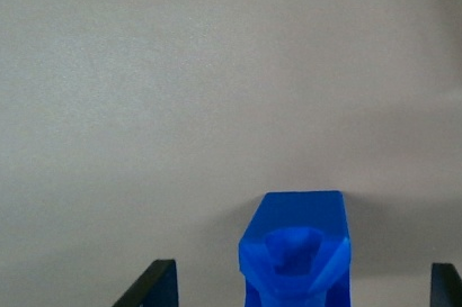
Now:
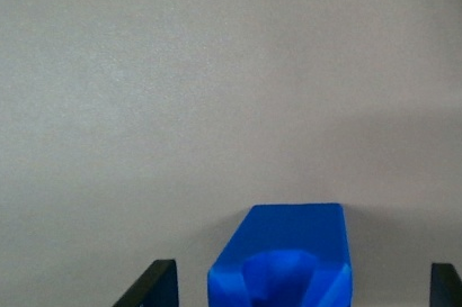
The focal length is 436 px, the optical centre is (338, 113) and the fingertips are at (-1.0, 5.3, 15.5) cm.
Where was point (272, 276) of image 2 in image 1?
[287, 247]
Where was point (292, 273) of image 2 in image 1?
[303, 245]
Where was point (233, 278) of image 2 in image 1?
[259, 247]
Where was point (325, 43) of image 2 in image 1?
[326, 55]
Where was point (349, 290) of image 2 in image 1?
[349, 257]
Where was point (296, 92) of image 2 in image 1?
[303, 97]
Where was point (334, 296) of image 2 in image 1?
[336, 260]
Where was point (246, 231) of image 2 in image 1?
[263, 212]
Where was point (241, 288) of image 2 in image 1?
[266, 254]
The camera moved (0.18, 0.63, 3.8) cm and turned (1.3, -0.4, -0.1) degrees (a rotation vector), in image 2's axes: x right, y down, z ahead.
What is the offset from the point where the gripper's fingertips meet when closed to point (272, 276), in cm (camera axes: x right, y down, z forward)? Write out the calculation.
Match in image 1: (287, 247)
Lens distortion: small
Without the rotation = (287, 247) rotated by (-1.3, 0.4, 0.1) degrees = (289, 258)
Shift in y = 258 - 276 = -18 px
Pixels from centre = 258 - 113 = 145 px
Depth = (focal length * move down - pixels from centre * move ahead) / shift = (436 * 0.63 - 145 * 3.8) / (-18) = (274.68 - 551) / (-18) = -276.32 / (-18) = 15.4 cm
Right of the camera = (x - centre x) * depth / focal length = (272 - 338) * 15.4 / 436 = -2.3 cm
Down from the camera = (y - centre y) * depth / focal length = (276 - 113) * 15.4 / 436 = 5.8 cm
From the fingertips = (right, down, depth) - fingertips = (-2.3, 5.8, 15.4) - (-1.0, 5.3, 15.5) = (-1.3, 0.5, -0.1) cm
Would closing now pinch that exact spot? yes
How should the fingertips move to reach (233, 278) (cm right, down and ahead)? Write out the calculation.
Match in image 1: (259, 247)
Lens distortion: small
Without the rotation = (259, 247) rotated by (-1.3, 0.4, 0.1) degrees = (261, 258)
Shift in x = 261 - 233 = 28 px
Pixels from centre = 261 - 338 = -77 px
Depth = (focal length * move right - pixels from centre * move ahead) / shift = (436 * 0.18 - (-77) * 3.8) / 28 = (78.48 - (-292.6)) / 28 = 371.08 / 28 = 13.3 cm
Right of the camera = (x - centre x) * depth / focal length = (233 - 338) * 13.3 / 436 = -3.2 cm
Down from the camera = (y - centre y) * depth / focal length = (278 - 113) * 13.3 / 436 = 5.0 cm
From the fingertips = (right, down, depth) - fingertips = (-3.2, 5.0, 13.3) - (-1.0, 5.3, 15.5) = (-2.2, -0.3, -2.2) cm
Would closing now pinch that exact spot? maybe
